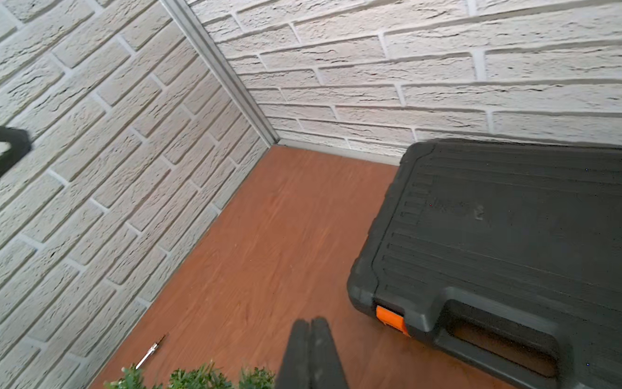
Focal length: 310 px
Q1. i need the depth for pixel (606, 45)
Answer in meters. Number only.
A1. 0.289

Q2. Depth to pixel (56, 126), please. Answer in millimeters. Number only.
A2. 606

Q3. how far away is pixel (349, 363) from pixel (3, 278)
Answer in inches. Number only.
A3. 25.5

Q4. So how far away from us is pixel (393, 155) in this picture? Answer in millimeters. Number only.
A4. 637

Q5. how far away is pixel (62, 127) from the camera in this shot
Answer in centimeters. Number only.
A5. 61.2

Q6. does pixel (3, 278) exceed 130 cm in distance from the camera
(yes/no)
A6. no

